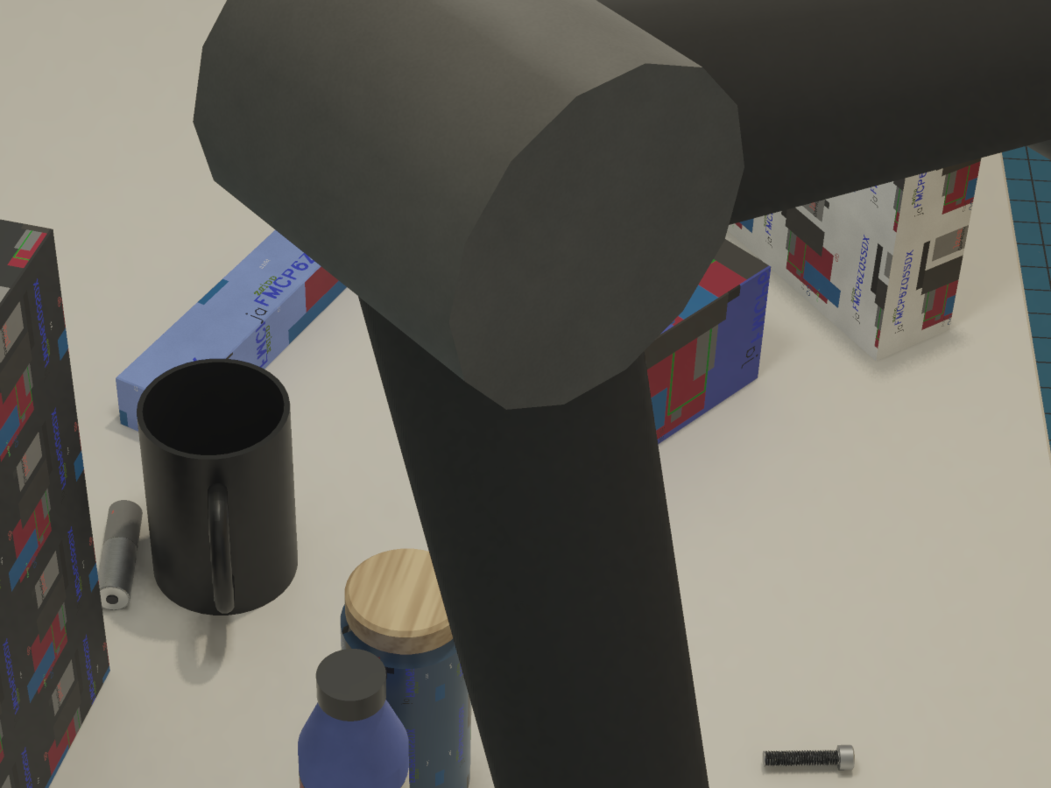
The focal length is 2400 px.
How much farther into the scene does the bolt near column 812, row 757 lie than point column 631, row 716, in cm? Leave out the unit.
49.3

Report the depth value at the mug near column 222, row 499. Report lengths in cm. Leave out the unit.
117.8

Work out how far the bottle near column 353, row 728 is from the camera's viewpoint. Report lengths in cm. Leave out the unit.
102.5

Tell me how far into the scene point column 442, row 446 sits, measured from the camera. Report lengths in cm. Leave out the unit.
59.1

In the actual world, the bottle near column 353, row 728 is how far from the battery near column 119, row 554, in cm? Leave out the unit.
27.7

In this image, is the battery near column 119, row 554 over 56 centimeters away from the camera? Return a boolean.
True

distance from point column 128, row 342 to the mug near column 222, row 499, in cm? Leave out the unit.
26.4

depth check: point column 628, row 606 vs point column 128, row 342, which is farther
point column 128, row 342

